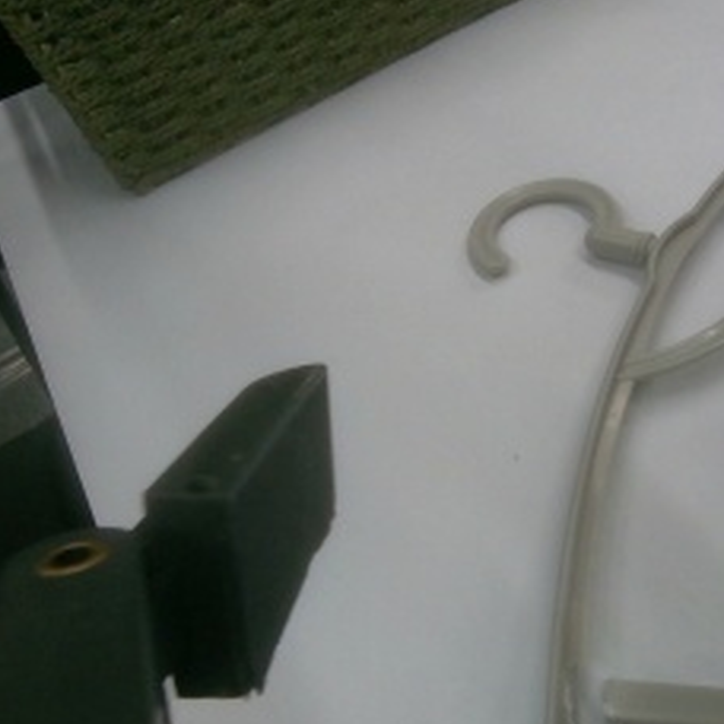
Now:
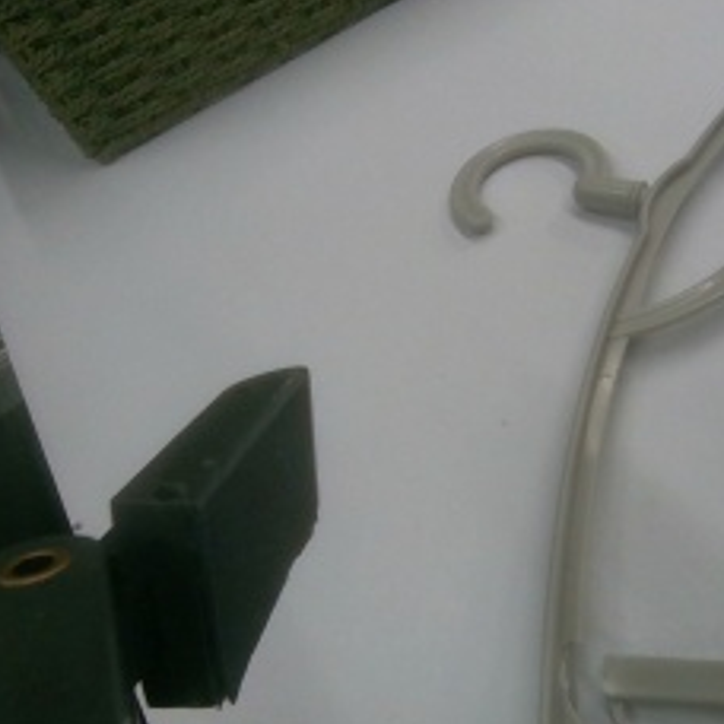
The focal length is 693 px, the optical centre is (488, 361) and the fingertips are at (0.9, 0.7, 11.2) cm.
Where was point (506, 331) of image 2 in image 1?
[518, 370]
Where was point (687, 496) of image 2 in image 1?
[687, 532]
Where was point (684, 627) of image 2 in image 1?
[681, 655]
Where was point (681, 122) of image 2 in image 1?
[689, 176]
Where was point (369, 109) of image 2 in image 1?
[393, 152]
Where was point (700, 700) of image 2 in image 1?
[693, 723]
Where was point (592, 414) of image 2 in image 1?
[599, 451]
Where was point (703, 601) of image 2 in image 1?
[699, 631]
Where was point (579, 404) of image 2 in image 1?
[587, 442]
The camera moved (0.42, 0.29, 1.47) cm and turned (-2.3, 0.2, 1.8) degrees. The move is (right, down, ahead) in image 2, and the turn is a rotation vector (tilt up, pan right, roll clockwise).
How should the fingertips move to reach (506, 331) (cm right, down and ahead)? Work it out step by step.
Same point in image 1: (518, 370)
Lens distortion: small
With the camera's turn undone = (518, 370) rotated by (2.3, -0.2, -1.8) degrees = (515, 341)
Parallax in y = 341 − 331 = 10 px
Pixels from centre = 341 − 361 = -20 px
Depth = (focal length × move down − pixels from centre × move ahead) / parallax = (693 × 0.29 − (-20) × 1.47) / 10 = (200.97 − (-29.4)) / 10 = 230.37 / 10 = 23.0 cm
Right of the camera = (x − centre x) × depth / focal length = (506 − 488) × 23.0 / 693 = 0.6 cm
Down from the camera = (y − centre y) × depth / focal length = (331 − 361) × 23.0 / 693 = -1.0 cm
From the fingertips = (right, down, depth) − fingertips = (0.6, -1.0, 23.0) − (0.9, 0.7, 11.2) = (-0.3, -1.7, 11.8) cm
Between the fingers? no
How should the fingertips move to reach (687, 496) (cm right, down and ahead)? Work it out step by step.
Same point in image 1: (687, 532)
Lens distortion: small
With the camera's turn undone = (687, 532) rotated by (2.3, -0.2, -1.8) degrees = (687, 496)
Parallax in x = 687 − 687 = 0 px, too small to triangulate
Depth by eye ≈ 19.2 cm
Right of the camera = (x − centre x) × depth / focal length = (687 − 488) × 19.2 / 693 = 5.5 cm
Down from the camera = (y − centre y) × depth / focal length = (496 − 361) × 19.2 / 693 = 3.7 cm
From the fingertips = (right, down, depth) − fingertips = (5.5, 3.7, 19.2) − (0.9, 0.7, 11.2) = (4.6, 3.0, 8.0) cm
Between the fingers? no
